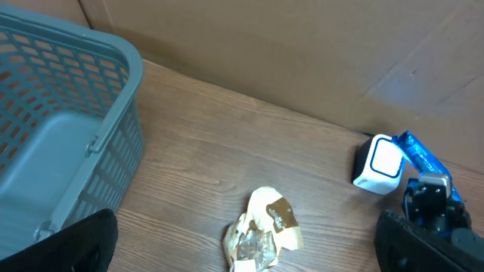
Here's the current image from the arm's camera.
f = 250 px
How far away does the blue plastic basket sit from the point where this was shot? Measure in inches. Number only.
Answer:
22.1
